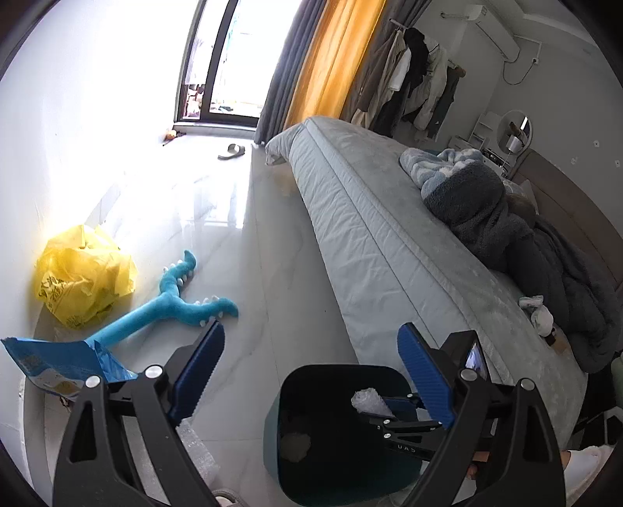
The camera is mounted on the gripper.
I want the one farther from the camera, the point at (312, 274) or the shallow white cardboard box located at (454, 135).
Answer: not found
does the point at (306, 385) exceed 30 inches in distance from the camera
Answer: no
Which is nearest the camera out of the point at (406, 260) and the point at (157, 130)?
Answer: the point at (406, 260)
Can you see a slipper?
Answer: yes
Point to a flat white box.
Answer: not in this picture
Locate a bed with one point.
Answer: (389, 242)
